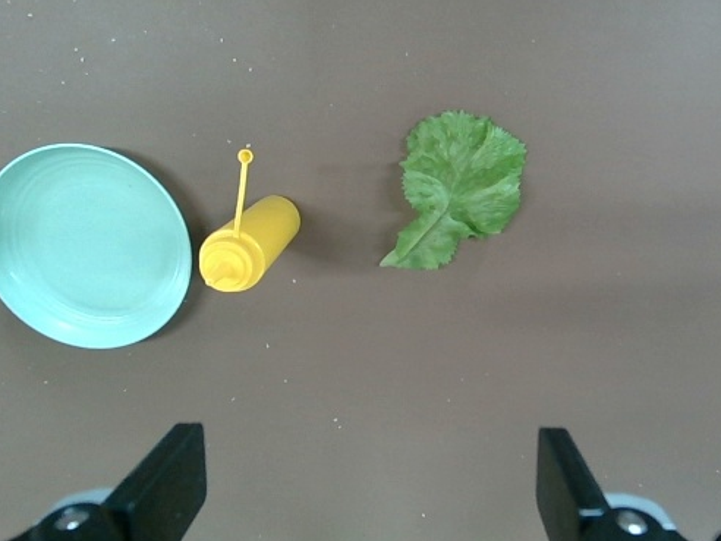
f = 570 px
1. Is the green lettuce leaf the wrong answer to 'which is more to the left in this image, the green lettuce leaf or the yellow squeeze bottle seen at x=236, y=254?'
yes
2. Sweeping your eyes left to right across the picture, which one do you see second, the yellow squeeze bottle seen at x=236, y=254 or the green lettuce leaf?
the green lettuce leaf
